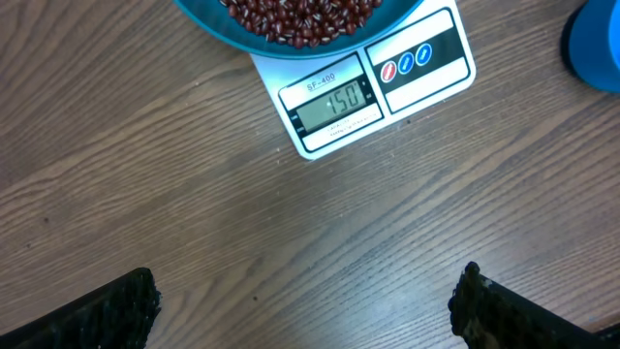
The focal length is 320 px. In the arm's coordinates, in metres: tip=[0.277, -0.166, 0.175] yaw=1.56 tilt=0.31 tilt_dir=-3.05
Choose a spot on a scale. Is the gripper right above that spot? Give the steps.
Scale: pixel (345, 93)
Going straight down, the gripper lands at: (316, 183)
Offset right in the image ≈ 0.021 m
Offset up in the image ≈ 0.075 m
Image right, in the arm's axes = (cos(yaw), sin(yaw)) = (cos(1.56), sin(1.56)) = (0.011, 1.000)
Image up, in the arm's axes = (-sin(yaw), cos(yaw)) = (-1.000, 0.011)
Move = offset right × image right + offset up × image up = 0.021 × (0.011, 1.000) + 0.075 × (-1.000, 0.011) = (-0.075, 0.022) m
Target = tip + move = (0.277, -0.166) + (-0.075, 0.022) = (0.202, -0.144) m
Distance to move = √((-0.075)² + 0.022²) = 0.078 m
Lined up (within 0.02 m)? 0.078 ≥ 0.02, so no
